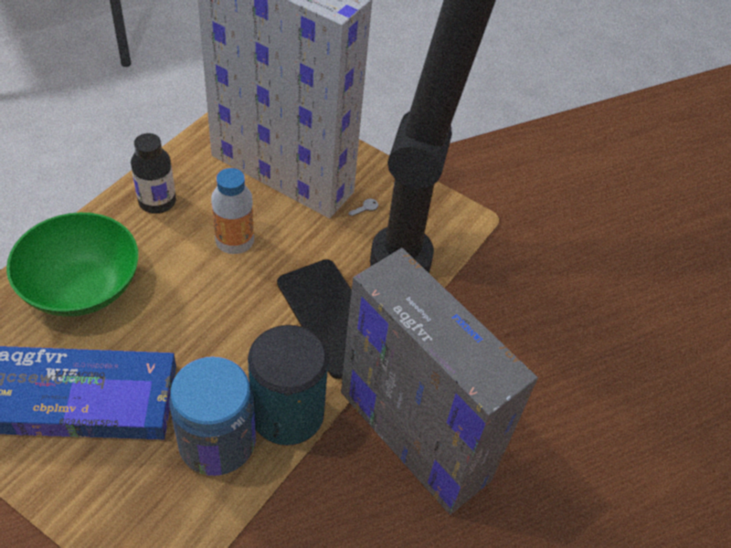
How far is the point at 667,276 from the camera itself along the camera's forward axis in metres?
1.02

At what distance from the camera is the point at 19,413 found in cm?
81.6

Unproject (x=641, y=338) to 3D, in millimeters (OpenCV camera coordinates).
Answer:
(312, 73, 962)

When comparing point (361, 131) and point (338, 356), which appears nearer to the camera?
point (338, 356)

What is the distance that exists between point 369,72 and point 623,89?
0.73 m

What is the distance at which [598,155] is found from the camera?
114.4 cm

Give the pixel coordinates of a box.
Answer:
[431,379]

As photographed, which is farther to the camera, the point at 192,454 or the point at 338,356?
the point at 338,356

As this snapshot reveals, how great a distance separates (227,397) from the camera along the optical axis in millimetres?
754

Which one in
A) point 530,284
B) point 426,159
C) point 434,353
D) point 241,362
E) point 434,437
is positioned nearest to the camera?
point 434,353

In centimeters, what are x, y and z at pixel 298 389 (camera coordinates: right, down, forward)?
(-6.0, 10.3, 76.2)

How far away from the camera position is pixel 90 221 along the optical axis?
0.96 metres

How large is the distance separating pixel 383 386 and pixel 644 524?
290 mm

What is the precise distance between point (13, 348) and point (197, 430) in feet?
0.79

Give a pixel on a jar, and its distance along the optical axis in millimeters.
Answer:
(213, 416), 742 millimeters

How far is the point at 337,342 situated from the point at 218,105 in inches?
12.60

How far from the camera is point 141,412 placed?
0.83 metres

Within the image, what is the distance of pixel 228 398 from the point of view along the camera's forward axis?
2.473ft

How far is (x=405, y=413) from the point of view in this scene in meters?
0.78
